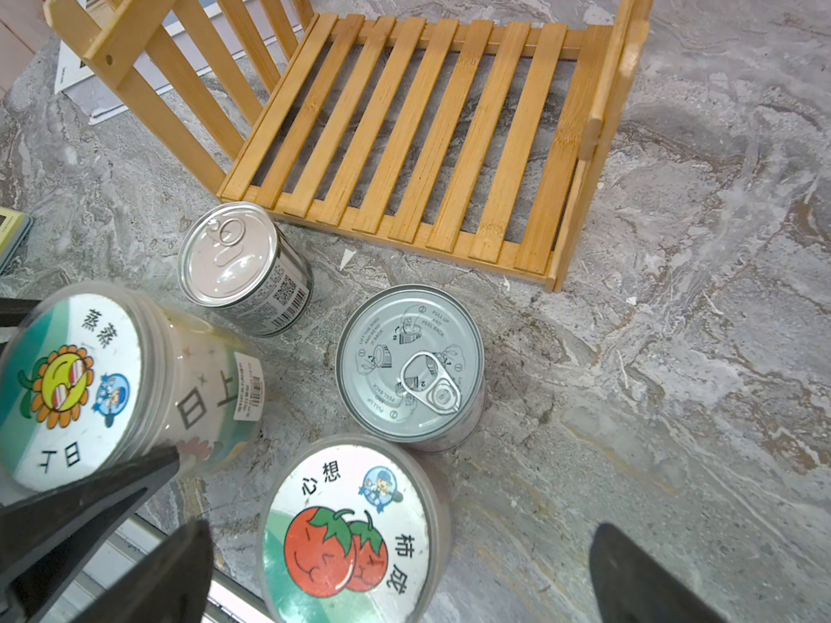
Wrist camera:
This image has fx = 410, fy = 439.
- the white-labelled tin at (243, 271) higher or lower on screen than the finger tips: higher
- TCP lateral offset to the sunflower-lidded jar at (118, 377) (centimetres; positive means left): 11.3
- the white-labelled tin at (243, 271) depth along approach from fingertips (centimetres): 19.2
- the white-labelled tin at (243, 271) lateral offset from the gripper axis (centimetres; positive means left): 10.7
